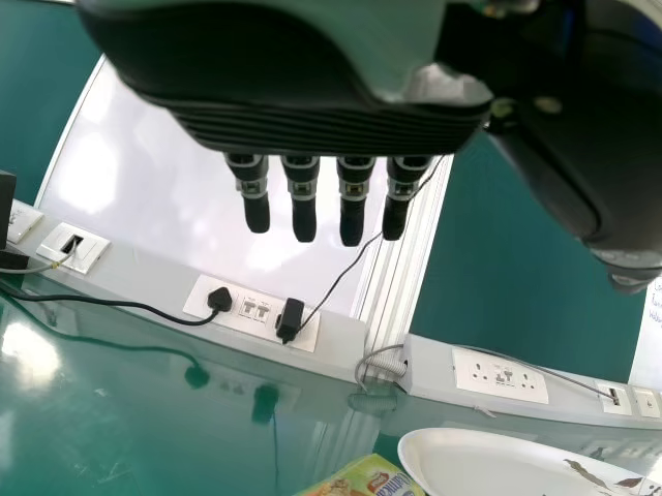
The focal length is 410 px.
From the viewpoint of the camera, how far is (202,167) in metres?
0.683

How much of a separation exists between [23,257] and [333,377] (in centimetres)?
47.9

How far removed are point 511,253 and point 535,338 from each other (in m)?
0.178

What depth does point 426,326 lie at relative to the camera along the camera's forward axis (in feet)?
2.297

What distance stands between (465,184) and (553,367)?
0.417m

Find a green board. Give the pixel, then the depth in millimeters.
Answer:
[486, 269], 743 millimeters

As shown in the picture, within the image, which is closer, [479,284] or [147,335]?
[147,335]

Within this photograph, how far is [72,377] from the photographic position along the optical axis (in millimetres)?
278

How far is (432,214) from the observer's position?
28.87 inches

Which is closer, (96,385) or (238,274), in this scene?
(96,385)

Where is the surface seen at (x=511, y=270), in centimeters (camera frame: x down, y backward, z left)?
(6.2, -75.4, -33.6)

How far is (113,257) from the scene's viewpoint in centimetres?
59.3

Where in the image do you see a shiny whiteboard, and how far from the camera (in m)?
(146, 197), 0.656 m

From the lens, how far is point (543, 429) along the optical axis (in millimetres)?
564

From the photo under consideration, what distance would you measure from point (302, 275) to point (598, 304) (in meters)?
0.653

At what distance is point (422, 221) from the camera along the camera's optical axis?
727 millimetres

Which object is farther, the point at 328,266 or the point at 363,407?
the point at 328,266

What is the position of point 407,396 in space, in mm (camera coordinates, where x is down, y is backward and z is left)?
(238, -581, -101)

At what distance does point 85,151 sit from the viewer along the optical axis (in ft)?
2.143
